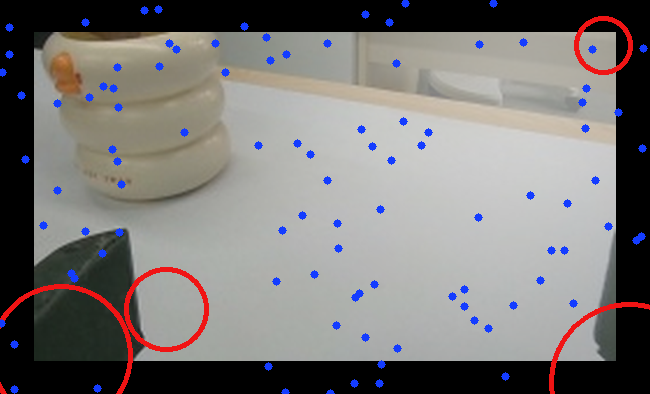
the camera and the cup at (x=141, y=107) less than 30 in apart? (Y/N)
Y
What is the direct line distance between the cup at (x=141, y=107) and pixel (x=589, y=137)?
approximately 14.0 in
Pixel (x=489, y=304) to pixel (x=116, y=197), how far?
approximately 9.0 in
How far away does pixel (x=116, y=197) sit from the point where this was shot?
approximately 12.5 in
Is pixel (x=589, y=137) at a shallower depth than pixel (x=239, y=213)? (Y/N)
N
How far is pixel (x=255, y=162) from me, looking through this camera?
approximately 14.4 in
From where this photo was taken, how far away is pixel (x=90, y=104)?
approximately 11.2 in
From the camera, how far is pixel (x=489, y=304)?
approximately 9.3 in
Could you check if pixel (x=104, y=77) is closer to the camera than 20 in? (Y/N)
Y
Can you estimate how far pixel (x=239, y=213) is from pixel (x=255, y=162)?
approximately 2.7 in
